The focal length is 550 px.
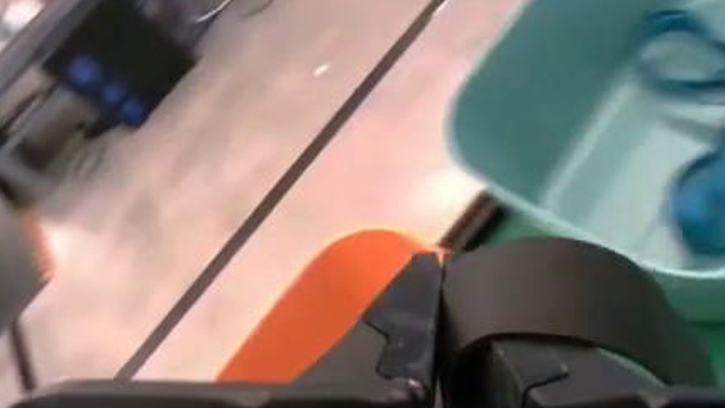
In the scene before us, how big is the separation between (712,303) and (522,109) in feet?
0.505

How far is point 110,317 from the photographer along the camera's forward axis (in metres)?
2.064

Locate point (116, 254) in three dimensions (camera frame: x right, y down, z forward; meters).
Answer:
(-0.985, 0.202, 2.251)

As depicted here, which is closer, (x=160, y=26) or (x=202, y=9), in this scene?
(x=160, y=26)

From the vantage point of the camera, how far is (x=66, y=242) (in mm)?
2495

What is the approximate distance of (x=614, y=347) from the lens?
7.2 cm

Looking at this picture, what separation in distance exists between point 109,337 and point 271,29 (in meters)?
1.452

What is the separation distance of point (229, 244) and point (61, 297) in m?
0.882

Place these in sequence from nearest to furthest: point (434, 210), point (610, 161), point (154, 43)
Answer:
point (610, 161) < point (434, 210) < point (154, 43)

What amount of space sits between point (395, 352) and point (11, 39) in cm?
289.9

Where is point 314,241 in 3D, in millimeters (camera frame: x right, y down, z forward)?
(-148, 115, 1733)

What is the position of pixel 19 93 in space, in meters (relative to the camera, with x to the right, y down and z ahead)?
(-1.722, -0.555, 2.808)

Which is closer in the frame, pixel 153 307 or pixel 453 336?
pixel 453 336

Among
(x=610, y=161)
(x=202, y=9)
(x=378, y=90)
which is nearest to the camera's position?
(x=610, y=161)

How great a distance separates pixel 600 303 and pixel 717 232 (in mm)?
269

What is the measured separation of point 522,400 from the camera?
0.060 meters

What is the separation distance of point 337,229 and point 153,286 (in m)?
0.780

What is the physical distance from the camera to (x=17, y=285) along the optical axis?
8.311ft

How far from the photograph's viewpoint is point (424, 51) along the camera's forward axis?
6.235 ft

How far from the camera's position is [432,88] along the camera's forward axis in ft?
5.858

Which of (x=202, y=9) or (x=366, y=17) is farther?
(x=202, y=9)

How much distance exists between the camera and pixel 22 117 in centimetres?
281.4

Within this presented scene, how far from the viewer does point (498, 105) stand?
32.7cm
